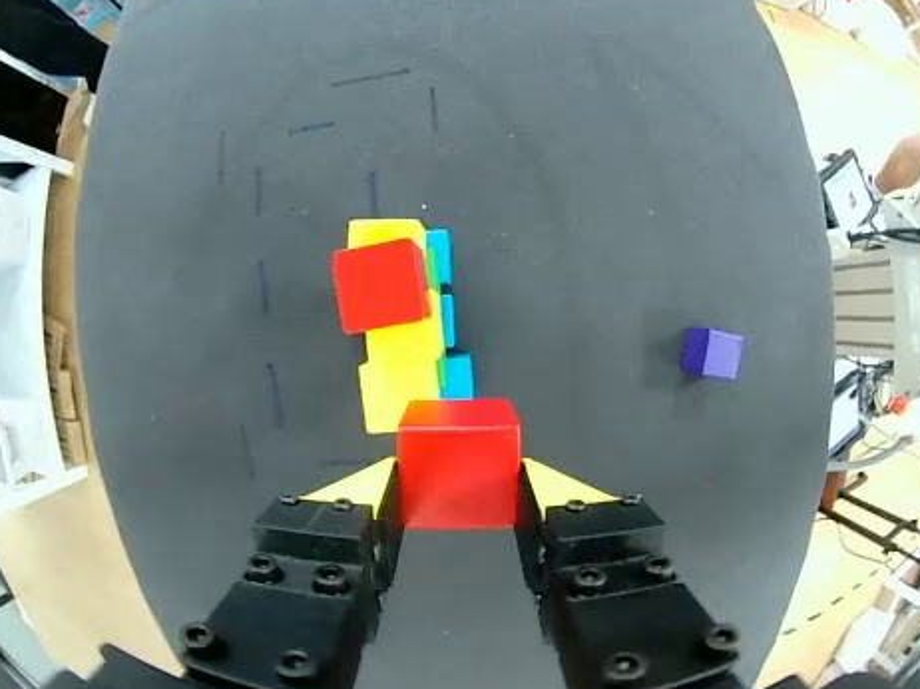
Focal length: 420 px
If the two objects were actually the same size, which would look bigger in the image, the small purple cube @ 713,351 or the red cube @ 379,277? the red cube
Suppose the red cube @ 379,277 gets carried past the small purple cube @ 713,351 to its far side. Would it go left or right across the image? right
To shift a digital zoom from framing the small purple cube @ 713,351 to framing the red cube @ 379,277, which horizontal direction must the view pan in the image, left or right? left
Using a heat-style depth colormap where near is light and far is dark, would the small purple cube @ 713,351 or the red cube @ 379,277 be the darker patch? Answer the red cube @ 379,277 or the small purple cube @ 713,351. the small purple cube
